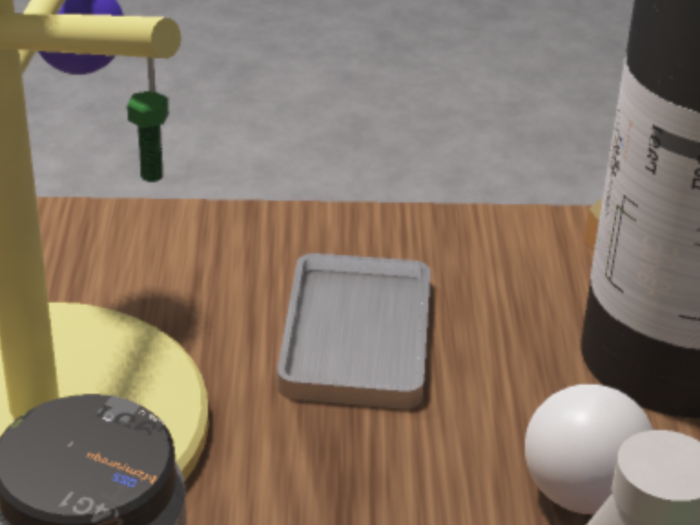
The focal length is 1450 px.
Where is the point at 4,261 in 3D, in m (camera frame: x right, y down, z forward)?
(-0.141, 0.000, 0.582)

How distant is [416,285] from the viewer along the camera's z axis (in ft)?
2.437

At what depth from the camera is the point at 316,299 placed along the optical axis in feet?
2.396

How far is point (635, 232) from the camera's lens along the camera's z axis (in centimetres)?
63.5

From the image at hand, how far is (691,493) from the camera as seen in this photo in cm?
43.9

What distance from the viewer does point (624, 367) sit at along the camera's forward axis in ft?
2.211

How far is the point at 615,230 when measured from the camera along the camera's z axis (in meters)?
0.648

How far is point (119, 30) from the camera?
47.3cm

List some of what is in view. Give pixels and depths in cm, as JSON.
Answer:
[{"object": "ball", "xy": [580, 443], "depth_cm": 59.2}, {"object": "tray", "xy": [356, 332], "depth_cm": 71.1}]

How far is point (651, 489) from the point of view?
44.0 cm

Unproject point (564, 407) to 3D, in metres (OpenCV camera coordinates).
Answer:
(0.086, 0.059, 0.602)
